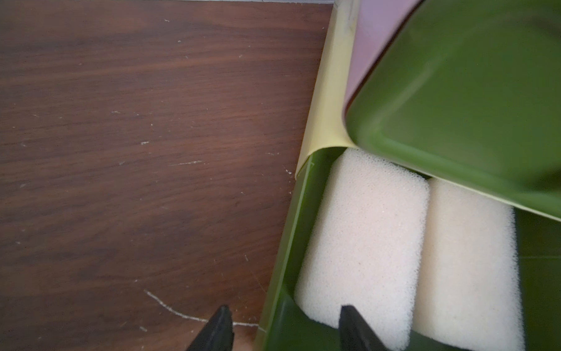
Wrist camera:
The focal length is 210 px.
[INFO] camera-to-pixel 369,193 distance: 0.137 meters
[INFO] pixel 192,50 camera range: 0.202 meters
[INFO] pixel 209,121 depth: 0.179 meters
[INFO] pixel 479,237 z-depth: 0.146 meters
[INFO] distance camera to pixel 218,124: 0.180 meters
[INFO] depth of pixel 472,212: 0.150 meters
